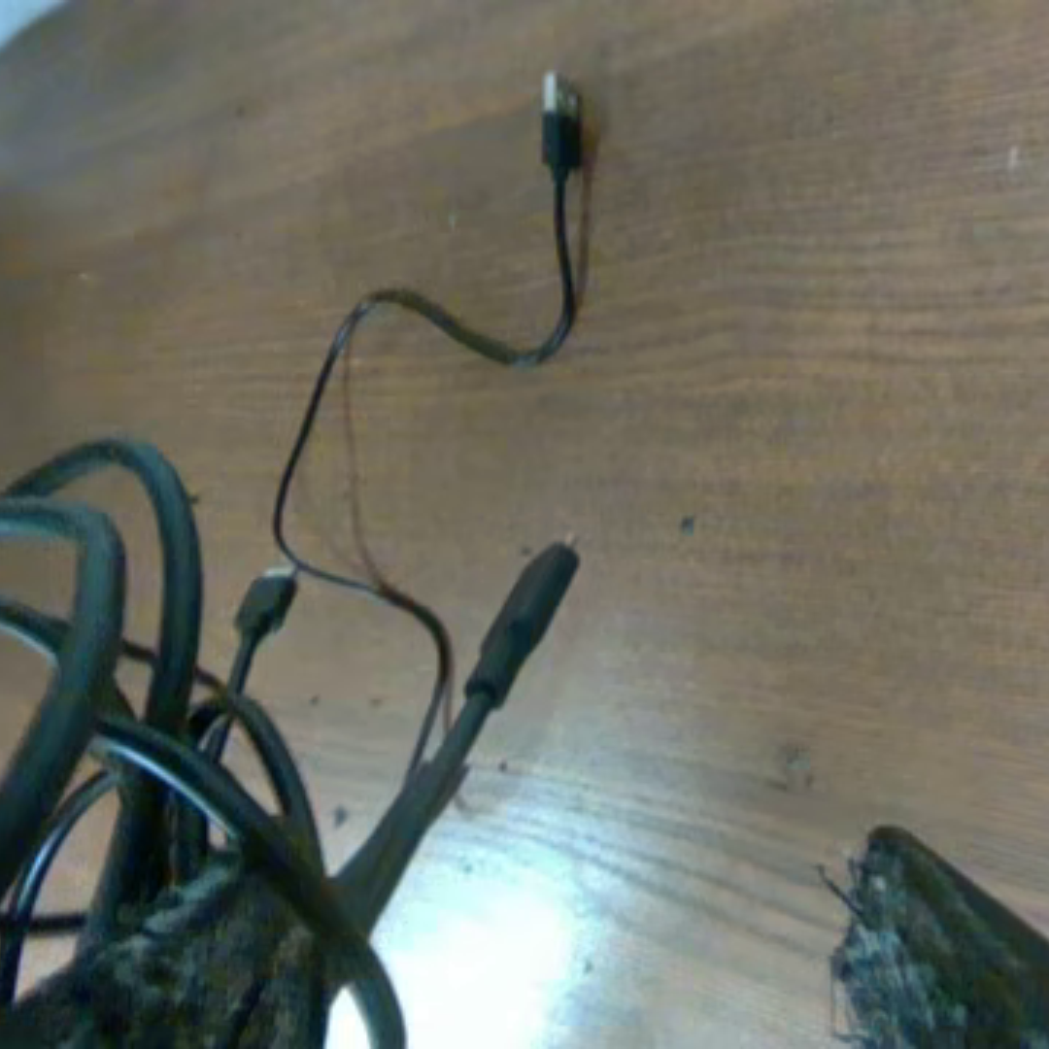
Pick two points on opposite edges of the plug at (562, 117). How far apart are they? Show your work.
True span ≈ 3.4 cm
Opposite edges: (562, 80), (562, 179)
Apparent span = 179 − 80 = 99 px
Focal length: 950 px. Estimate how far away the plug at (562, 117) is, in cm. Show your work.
Distance = focal length × true span / apparent span = 950 × 3.4 / 99 = 32.6 cm
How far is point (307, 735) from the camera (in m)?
0.423
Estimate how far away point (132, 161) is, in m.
0.509
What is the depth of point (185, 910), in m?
0.071
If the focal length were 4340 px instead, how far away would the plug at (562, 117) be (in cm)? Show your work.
Distance = focal length × true span / apparent span = 4340 × 3.4 / 99 = 149.1 cm
